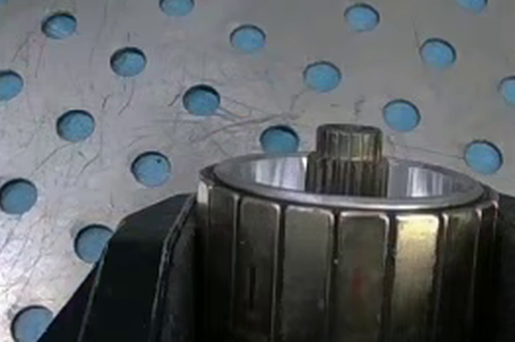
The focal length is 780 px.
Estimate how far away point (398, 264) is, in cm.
8.2
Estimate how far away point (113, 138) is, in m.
0.135
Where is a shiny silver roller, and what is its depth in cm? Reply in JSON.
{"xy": [346, 254], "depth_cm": 8.2}
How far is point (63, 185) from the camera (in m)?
0.130
